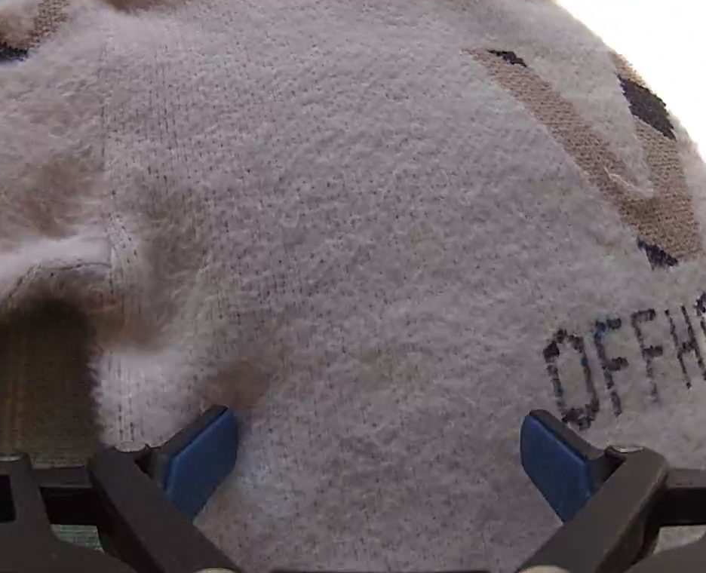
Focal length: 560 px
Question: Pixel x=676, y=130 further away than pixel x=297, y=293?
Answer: Yes

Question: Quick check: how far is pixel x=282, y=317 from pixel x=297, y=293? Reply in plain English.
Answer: My estimate is 0.9 cm.

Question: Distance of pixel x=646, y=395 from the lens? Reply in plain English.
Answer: It's roughly 17.4 cm from the lens.

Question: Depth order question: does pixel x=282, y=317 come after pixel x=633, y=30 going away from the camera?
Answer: No

